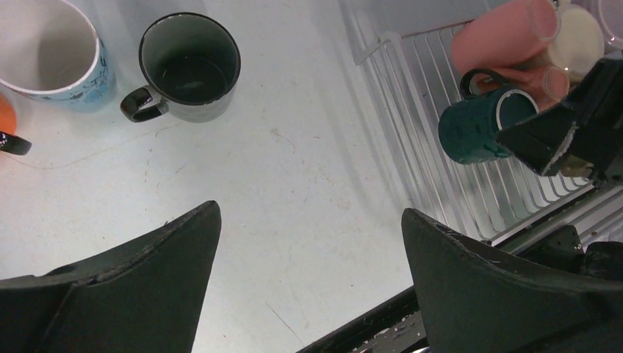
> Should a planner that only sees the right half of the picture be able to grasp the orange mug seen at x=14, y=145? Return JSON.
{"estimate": "no"}
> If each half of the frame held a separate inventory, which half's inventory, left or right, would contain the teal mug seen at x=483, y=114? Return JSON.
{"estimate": "right"}
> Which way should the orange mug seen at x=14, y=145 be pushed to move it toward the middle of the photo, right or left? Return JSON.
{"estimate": "right"}
